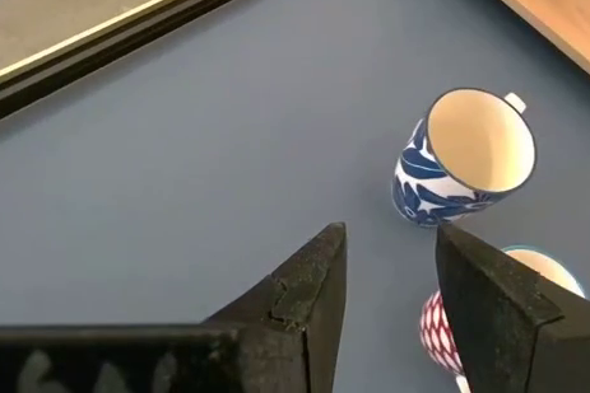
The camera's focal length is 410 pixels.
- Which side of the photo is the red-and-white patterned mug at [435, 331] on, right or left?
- Right
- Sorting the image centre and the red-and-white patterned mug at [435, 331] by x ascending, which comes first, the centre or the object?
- The centre
